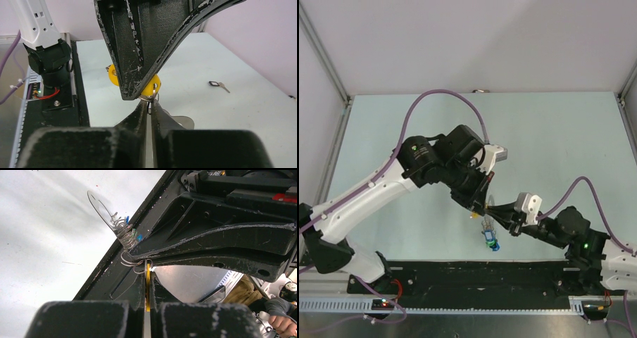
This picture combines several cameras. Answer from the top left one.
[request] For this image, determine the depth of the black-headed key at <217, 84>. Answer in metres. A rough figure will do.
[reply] 0.55
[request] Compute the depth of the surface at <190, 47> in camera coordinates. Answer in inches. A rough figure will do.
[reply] 28
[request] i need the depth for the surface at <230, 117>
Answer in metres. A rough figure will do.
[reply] 0.46
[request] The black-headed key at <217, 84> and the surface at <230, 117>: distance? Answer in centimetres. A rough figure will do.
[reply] 14
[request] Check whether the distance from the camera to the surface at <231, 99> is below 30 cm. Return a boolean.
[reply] False
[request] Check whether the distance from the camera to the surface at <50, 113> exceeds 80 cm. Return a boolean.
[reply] False
